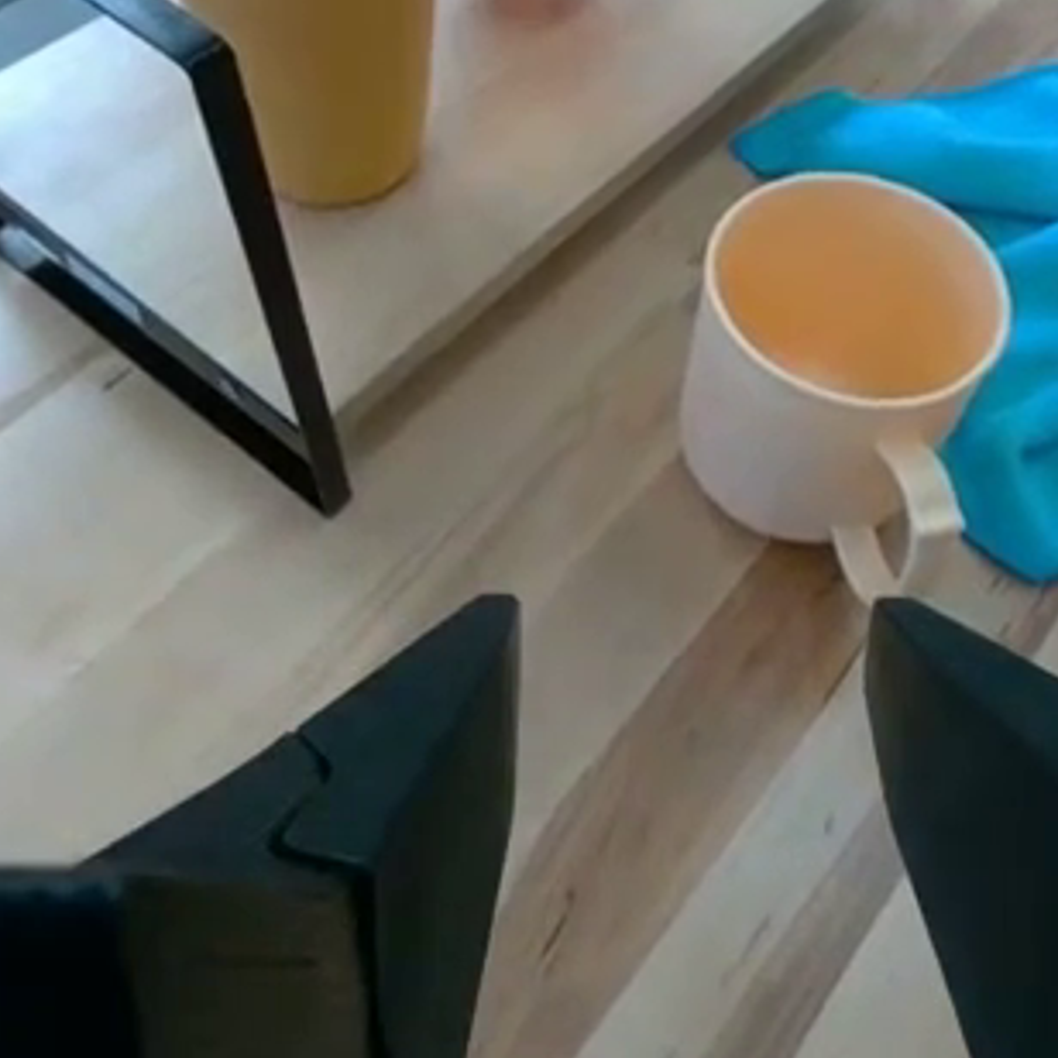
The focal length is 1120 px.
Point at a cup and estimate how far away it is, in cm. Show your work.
Position in the image: (853, 317)
Edge pixels: (798, 540), (883, 183)
Span in pixels = sqrt((883 - 798)^2 + (540 - 183)^2) = 367 px
Real span: about 11.2 cm
Depth = focal length * real span / span in pixels = 1120 * 11.2 / 367 = 34.2 cm
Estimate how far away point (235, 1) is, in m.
0.29
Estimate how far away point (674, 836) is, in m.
0.32
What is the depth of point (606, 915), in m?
0.30
